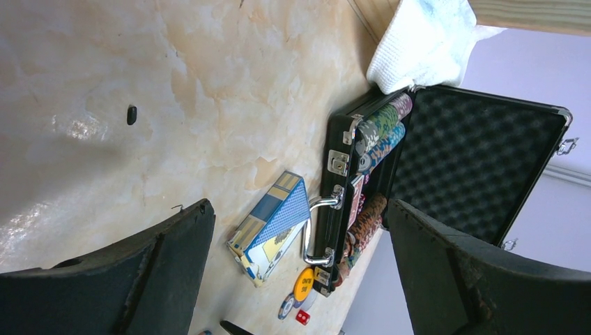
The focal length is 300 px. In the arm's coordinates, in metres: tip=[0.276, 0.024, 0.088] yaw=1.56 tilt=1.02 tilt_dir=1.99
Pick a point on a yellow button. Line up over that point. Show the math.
Yellow button: at (302, 289)
Where the gripper would land: (192, 162)
Offset right in the picture ≈ 0.148 m
Offset up in the picture ≈ -0.279 m
Picture right, in the arm's axes = (cos(yaw), sin(yaw)) = (cos(1.56), sin(1.56)) = (0.011, 1.000)
Picture up, in the arm's axes = (-sin(yaw), cos(yaw)) = (-1.000, 0.011)
Move = offset right * picture right + offset up * picture up = 0.148 * (0.011, 1.000) + (-0.279) * (-1.000, 0.011) = (0.281, 0.145) m
Target = tip + move = (0.276, 0.024) + (0.281, 0.145) = (0.557, 0.169) m
Distance to move = sqrt(0.281^2 + 0.145^2) = 0.316 m
Lined up before moving (within 0.02 m)? 0.316 >= 0.02, so no
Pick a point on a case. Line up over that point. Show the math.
Case: at (464, 164)
Where the gripper would land: (192, 162)
Offset right in the picture ≈ 0.410 m
Offset up in the picture ≈ -0.145 m
Picture right, in the arm's axes = (cos(yaw), sin(yaw)) = (cos(1.56), sin(1.56)) = (0.011, 1.000)
Picture up, in the arm's axes = (-sin(yaw), cos(yaw)) = (-1.000, 0.011)
Move = offset right * picture right + offset up * picture up = 0.410 * (0.011, 1.000) + (-0.145) * (-1.000, 0.011) = (0.150, 0.408) m
Target = tip + move = (0.276, 0.024) + (0.150, 0.408) = (0.426, 0.432) m
Distance to move = sqrt(0.150^2 + 0.408^2) = 0.435 m
Lined up before moving (within 0.02 m)? 0.435 >= 0.02, so no
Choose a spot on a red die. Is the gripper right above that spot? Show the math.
Red die: at (302, 317)
Where the gripper would land: (192, 162)
Offset right in the picture ≈ 0.153 m
Offset up in the picture ≈ -0.353 m
Picture right, in the arm's axes = (cos(yaw), sin(yaw)) = (cos(1.56), sin(1.56)) = (0.011, 1.000)
Picture up, in the arm's axes = (-sin(yaw), cos(yaw)) = (-1.000, 0.011)
Move = offset right * picture right + offset up * picture up = 0.153 * (0.011, 1.000) + (-0.353) * (-1.000, 0.011) = (0.355, 0.149) m
Target = tip + move = (0.276, 0.024) + (0.355, 0.149) = (0.631, 0.173) m
Distance to move = sqrt(0.355^2 + 0.149^2) = 0.385 m
Lined up (within 0.02 m)? 0.385 >= 0.02, so no
